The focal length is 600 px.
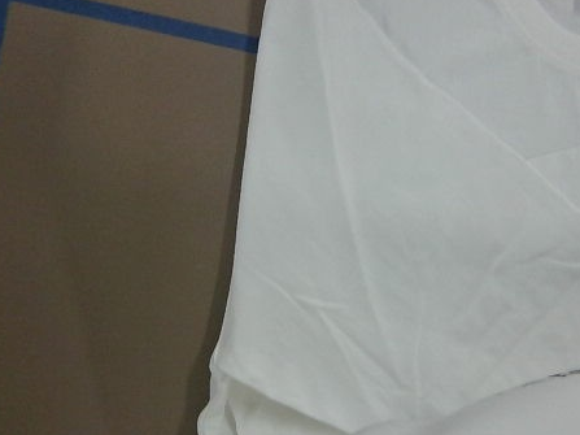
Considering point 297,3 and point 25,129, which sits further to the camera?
point 297,3

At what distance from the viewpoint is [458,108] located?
1.271ft

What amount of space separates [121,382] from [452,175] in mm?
237

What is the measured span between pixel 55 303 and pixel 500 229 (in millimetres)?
275

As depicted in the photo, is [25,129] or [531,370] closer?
[25,129]

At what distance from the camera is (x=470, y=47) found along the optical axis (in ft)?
1.282

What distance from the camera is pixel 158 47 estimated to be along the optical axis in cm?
35.8

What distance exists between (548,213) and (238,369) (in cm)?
21.9

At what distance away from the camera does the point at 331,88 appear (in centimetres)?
37.4

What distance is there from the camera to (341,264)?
1.214 ft

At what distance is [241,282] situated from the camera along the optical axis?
35.8cm

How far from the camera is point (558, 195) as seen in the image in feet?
1.299

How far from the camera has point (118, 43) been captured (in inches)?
13.91

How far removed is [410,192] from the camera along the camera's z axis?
0.380m

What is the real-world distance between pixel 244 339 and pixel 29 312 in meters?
0.125

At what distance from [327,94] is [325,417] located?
0.196m

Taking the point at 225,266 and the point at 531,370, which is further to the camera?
the point at 531,370

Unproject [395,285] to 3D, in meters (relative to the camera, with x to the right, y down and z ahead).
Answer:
(0.064, 0.042, 0.375)

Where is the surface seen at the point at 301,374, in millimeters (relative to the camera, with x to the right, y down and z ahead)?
(7, 94, 360)

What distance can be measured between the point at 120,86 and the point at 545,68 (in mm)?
268

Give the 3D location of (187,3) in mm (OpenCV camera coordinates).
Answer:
(-61, -128, 361)
